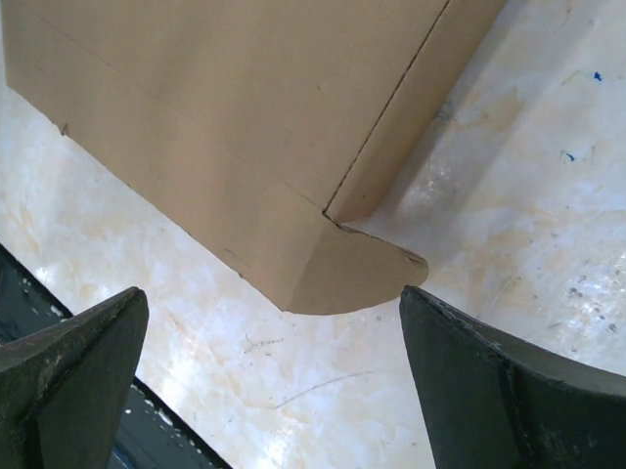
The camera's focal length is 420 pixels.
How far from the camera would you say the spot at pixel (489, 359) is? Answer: 9.0 centimeters
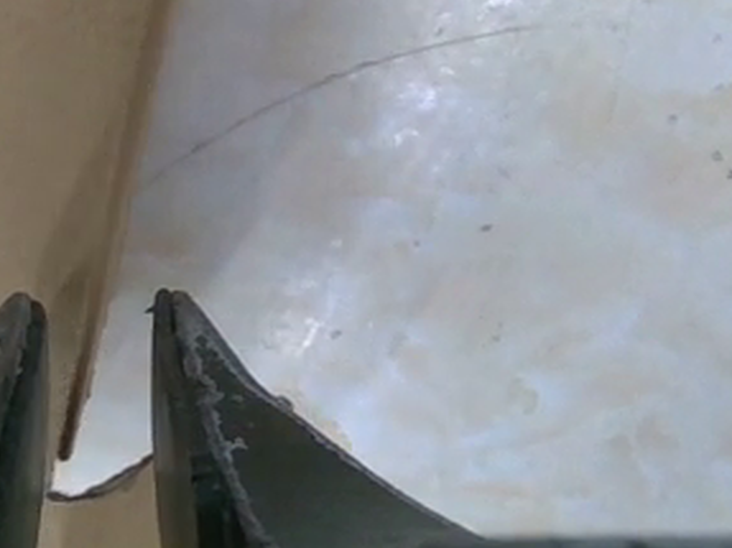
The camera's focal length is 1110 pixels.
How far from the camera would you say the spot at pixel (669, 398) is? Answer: 26.8 centimeters
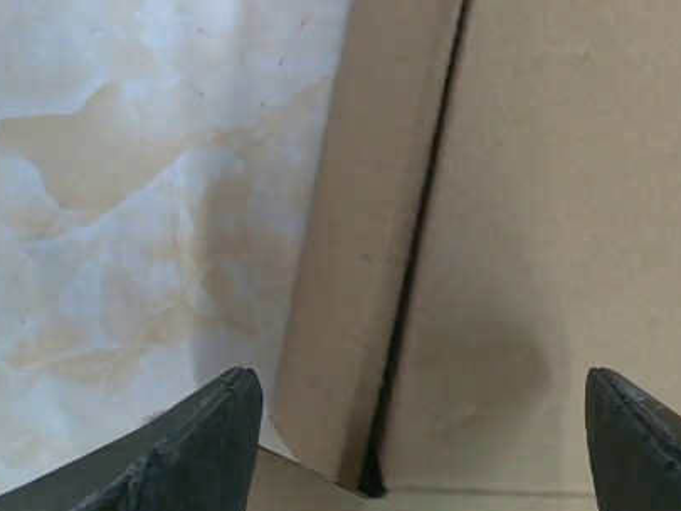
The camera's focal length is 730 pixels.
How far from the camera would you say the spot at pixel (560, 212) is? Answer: 15.2 centimeters
